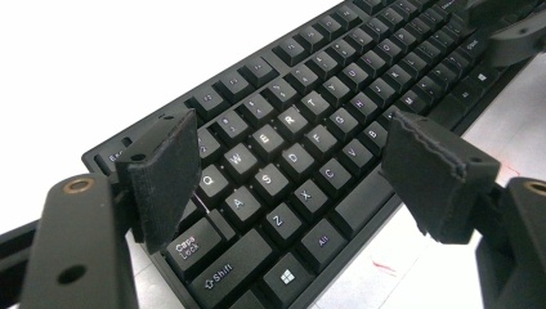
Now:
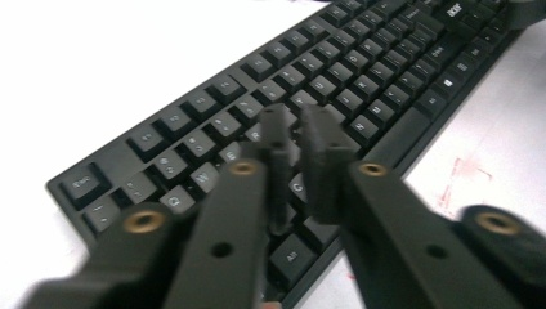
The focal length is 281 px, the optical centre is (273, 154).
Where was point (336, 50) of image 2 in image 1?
[369, 39]
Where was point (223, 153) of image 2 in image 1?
[256, 135]
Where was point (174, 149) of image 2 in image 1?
[207, 129]
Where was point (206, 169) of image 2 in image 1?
[239, 150]
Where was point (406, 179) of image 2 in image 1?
hidden
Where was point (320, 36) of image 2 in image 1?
[354, 23]
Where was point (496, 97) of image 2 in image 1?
[527, 95]
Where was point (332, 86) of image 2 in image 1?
[365, 75]
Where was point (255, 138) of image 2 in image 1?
[288, 122]
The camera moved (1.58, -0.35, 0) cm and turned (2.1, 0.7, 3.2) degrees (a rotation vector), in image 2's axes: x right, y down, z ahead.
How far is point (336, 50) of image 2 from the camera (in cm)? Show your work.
In image 1: (369, 39)
Lens distortion: small
With the camera's turn undone = (369, 39) rotated by (-2.1, -0.7, -3.2) degrees = (358, 46)
Parallax in x = 358 - 336 = 22 px
Pixels from centre = 358 - 273 = 85 px
Depth = (focal length * move right - pixels from centre * move ahead) / parallax = (281 * 1.58 - 85 * 0) / 22 = (443.98 - 0) / 22 = 443.98 / 22 = 20.2 cm
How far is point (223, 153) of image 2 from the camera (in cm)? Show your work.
In image 1: (256, 135)
Lens distortion: small
With the camera's turn undone = (256, 135) rotated by (-2.1, -0.7, -3.2) degrees = (252, 146)
Parallax in x = 252 - 223 = 29 px
Pixels from centre = 252 - 273 = -21 px
Depth = (focal length * move right - pixels from centre * move ahead) / parallax = (281 * 1.58 - (-21) * 0) / 29 = (443.98 - 0) / 29 = 443.98 / 29 = 15.3 cm
